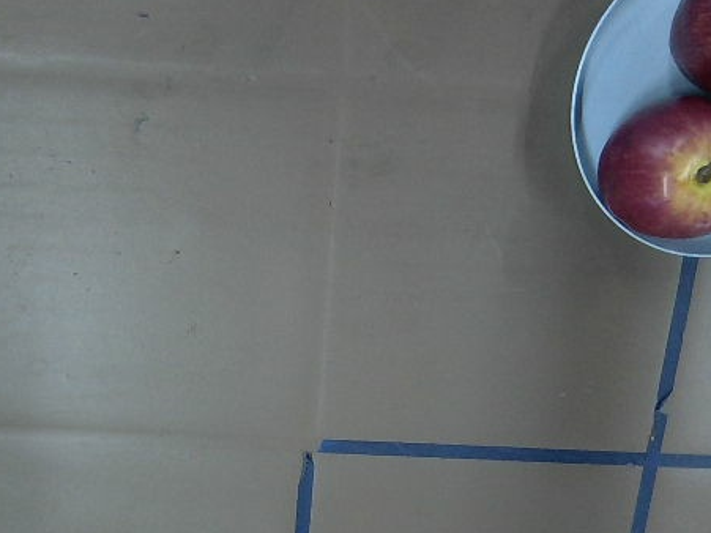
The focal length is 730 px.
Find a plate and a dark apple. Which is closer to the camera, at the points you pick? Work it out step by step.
Plate: pixel (626, 73), depth ≈ 43.1 cm
Dark apple: pixel (680, 167), depth ≈ 38.5 cm
Compare the depths: 38.5 < 43.1
Answer: dark apple
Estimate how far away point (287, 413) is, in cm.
49.1
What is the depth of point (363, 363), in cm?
48.3
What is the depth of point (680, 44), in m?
0.405
